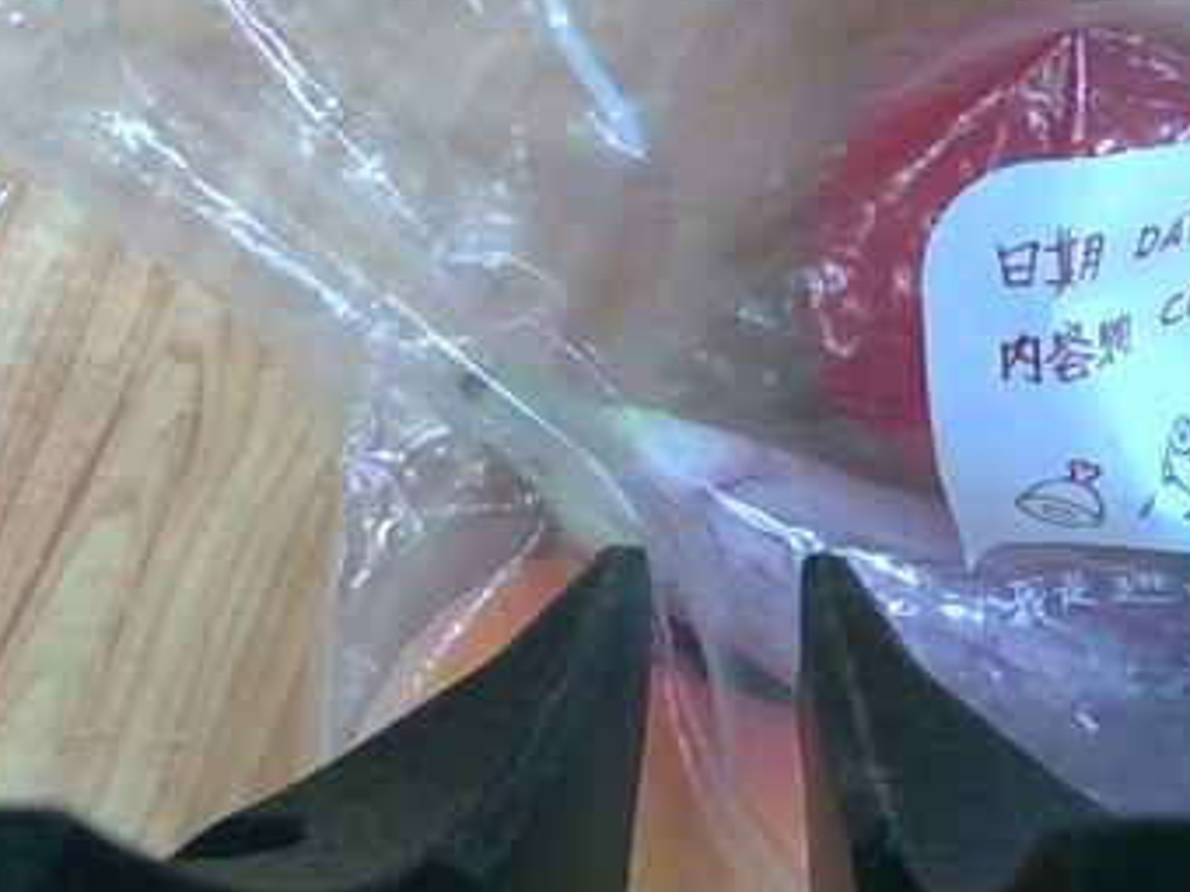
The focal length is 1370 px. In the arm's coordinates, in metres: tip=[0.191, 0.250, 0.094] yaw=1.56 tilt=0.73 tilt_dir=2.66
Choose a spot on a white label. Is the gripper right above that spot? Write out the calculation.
White label: pixel (1167, 330)
Going straight down, the gripper lands at: (660, 528)
Error right in the image ≈ 0.048 m
Error up in the image ≈ 0.028 m
Image right, in the arm's axes = (cos(yaw), sin(yaw)) = (cos(1.56), sin(1.56)) = (0.011, 1.000)
Image up, in the arm's axes = (-sin(yaw), cos(yaw)) = (-1.000, 0.011)
Move = error right * image right + error up * image up = 0.048 * (0.011, 1.000) + 0.028 * (-1.000, 0.011) = (-0.027, 0.048) m
Goal = tip + move = (0.191, 0.250) + (-0.027, 0.048) = (0.164, 0.298) m
Distance to move = sqrt((-0.027)^2 + 0.048^2) = 0.055 m
Lined up (within 0.02 m)? 0.055 >= 0.02, so no
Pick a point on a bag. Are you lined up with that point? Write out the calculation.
Bag: pixel (950, 103)
Going straight down, the gripper lands at: (660, 528)
Error right in the image ≈ 0.029 m
Error up in the image ≈ 0.051 m
Image right, in the arm's axes = (cos(yaw), sin(yaw)) = (cos(1.56), sin(1.56)) = (0.011, 1.000)
Image up, in the arm's axes = (-sin(yaw), cos(yaw)) = (-1.000, 0.011)
Move = error right * image right + error up * image up = 0.029 * (0.011, 1.000) + 0.051 * (-1.000, 0.011) = (-0.051, 0.030) m
Goal = tip + move = (0.191, 0.250) + (-0.051, 0.030) = (0.140, 0.280) m
Distance to move = sqrt((-0.051)^2 + 0.030^2) = 0.059 m
Lined up (within 0.02 m)? 0.059 >= 0.02, so no
